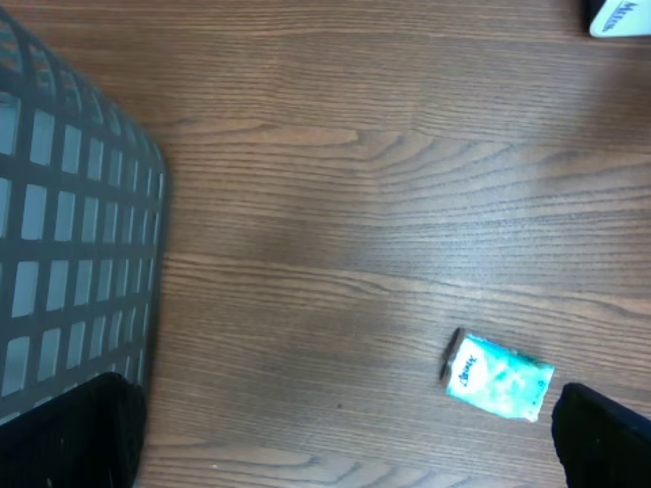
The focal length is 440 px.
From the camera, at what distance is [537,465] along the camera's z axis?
0.357 m

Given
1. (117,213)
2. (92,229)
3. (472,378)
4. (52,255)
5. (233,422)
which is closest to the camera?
(52,255)

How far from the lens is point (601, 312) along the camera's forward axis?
0.354 m

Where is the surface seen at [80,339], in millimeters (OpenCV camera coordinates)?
(-144, 56, 265)

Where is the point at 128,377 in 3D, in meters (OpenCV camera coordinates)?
(-0.148, 0.101, 0.337)

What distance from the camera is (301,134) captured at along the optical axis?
39.2 centimetres

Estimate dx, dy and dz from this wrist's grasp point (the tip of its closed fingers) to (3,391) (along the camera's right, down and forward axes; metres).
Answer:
(-0.150, 0.033, 0.111)

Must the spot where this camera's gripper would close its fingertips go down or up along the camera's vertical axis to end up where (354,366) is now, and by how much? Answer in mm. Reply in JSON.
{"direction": "down", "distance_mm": 72}

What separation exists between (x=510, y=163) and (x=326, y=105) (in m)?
0.167

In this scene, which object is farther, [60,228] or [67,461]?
[60,228]

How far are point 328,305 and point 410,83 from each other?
0.206 meters

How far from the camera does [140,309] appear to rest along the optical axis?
0.345m

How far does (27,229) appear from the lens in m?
0.212

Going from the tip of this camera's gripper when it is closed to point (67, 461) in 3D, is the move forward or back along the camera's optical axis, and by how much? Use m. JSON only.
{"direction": "back", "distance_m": 0.017}

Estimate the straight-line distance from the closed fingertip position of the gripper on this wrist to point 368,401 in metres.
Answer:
0.301

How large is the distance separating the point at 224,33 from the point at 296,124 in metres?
0.109

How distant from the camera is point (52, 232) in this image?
0.230 m

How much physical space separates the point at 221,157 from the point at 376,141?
139 mm

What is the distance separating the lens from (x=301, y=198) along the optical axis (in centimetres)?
38.9

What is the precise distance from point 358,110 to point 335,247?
0.122 metres

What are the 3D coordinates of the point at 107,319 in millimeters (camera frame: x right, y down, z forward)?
(-141, 49, 291)

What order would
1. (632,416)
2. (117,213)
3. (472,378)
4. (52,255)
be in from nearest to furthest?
(632,416) < (52,255) < (117,213) < (472,378)

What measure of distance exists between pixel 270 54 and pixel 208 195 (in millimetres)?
139

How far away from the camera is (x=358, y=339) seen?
1.243ft

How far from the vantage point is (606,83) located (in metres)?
0.360

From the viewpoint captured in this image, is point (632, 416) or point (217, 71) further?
point (217, 71)
